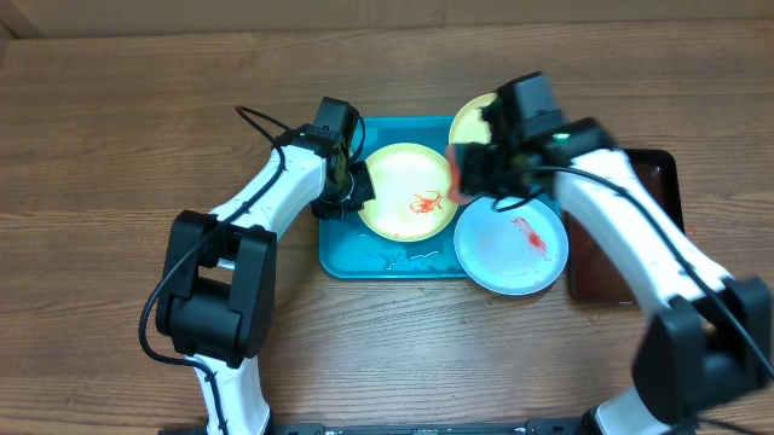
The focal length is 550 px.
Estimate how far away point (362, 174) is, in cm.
84.9
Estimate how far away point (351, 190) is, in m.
0.820
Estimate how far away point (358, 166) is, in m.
0.854
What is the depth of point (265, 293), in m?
0.511
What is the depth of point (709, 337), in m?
0.474
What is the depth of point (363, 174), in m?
0.849
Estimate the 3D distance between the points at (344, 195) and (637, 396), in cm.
45.7
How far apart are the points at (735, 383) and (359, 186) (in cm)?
54.4
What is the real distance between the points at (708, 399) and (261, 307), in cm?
38.9
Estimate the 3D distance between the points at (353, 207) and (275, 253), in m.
0.358
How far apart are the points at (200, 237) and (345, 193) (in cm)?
33.7
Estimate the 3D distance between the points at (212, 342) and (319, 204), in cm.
37.7
